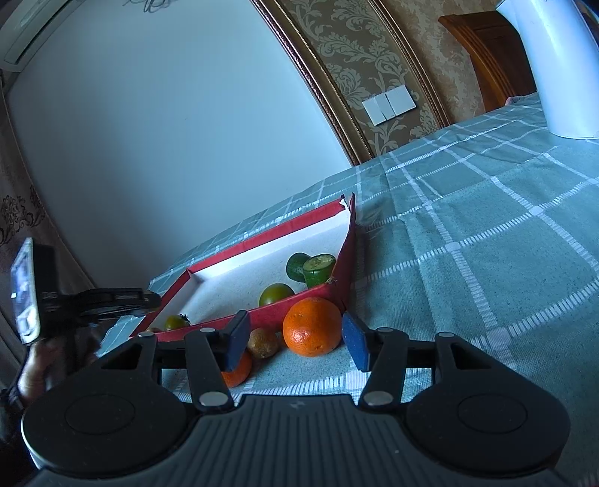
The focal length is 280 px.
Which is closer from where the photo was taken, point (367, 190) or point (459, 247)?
point (459, 247)

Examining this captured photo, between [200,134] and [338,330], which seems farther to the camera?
[200,134]

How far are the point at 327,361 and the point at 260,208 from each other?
86.8 cm

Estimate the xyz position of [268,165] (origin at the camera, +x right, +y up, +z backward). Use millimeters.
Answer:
(-100, 305, -951)

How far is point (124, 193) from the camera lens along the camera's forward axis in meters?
0.967

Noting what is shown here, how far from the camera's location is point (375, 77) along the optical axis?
30.60 inches

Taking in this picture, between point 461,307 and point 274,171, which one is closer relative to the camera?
point 461,307

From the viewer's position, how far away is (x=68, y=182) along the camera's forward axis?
0.925 m

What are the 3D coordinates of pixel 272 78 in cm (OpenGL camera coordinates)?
(-8.4, 60.2, -83.7)

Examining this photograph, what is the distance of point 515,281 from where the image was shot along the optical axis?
0.146 metres

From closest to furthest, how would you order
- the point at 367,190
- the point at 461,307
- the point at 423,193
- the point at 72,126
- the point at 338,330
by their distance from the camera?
the point at 461,307 → the point at 338,330 → the point at 423,193 → the point at 367,190 → the point at 72,126

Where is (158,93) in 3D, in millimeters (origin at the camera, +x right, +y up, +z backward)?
(-522, 595, -839)

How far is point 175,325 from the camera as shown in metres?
0.312

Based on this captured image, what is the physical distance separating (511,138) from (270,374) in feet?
1.571

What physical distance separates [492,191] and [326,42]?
0.795 m

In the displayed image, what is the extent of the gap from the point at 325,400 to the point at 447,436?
29 millimetres

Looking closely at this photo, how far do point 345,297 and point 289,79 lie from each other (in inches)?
34.76

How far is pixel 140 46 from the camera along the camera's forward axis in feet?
2.487

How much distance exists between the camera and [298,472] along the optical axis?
37 millimetres

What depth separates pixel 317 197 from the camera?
60.2 cm

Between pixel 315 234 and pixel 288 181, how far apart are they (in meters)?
0.622

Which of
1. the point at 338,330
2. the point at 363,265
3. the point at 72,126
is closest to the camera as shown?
the point at 338,330

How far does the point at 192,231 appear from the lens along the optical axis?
1033mm
